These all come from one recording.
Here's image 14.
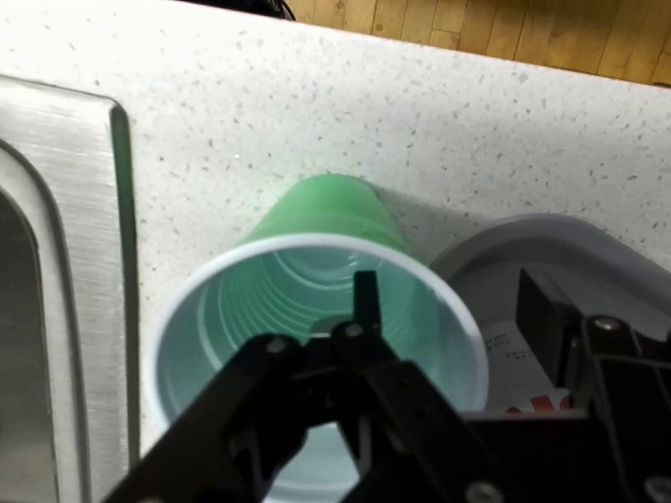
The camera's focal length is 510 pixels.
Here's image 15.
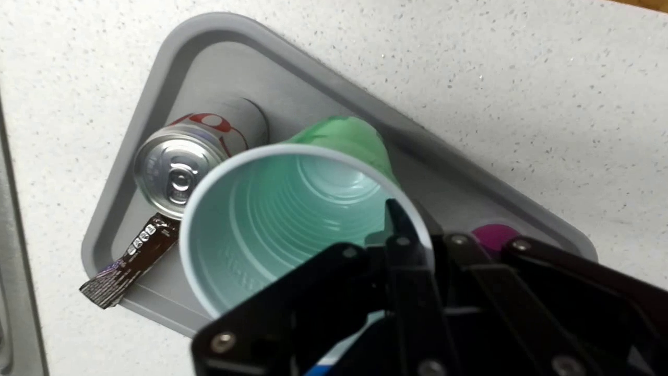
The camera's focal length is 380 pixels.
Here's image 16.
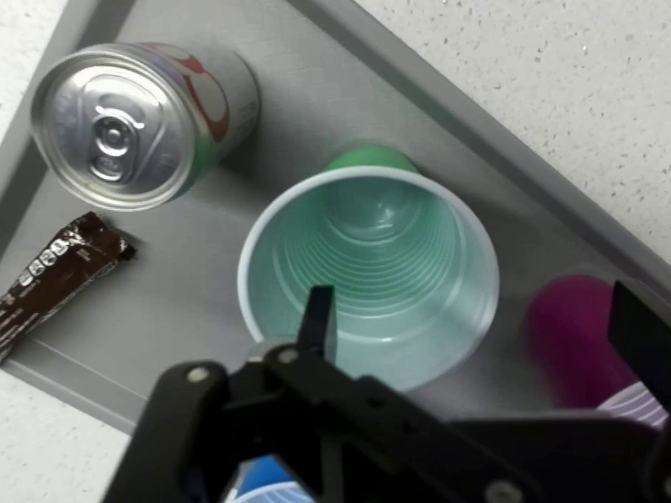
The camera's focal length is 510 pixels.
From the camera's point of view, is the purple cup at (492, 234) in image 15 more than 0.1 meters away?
Yes.
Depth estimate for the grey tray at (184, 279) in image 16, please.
Approximately 0.322 meters.
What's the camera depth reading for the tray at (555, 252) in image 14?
Approximately 0.242 meters.
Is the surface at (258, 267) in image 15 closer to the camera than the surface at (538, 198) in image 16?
Yes.
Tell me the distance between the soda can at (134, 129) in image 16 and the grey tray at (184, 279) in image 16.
Approximately 0.159 meters.
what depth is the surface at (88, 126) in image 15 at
Approximately 0.320 meters.
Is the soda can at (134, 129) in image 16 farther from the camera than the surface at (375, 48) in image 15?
No.
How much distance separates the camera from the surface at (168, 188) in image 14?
Approximately 0.239 meters.
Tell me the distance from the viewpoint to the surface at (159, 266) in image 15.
Approximately 0.376 meters.
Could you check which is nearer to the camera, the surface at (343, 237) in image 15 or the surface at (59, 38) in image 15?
The surface at (343, 237) in image 15.
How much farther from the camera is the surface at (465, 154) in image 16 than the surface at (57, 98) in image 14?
0.061 meters.
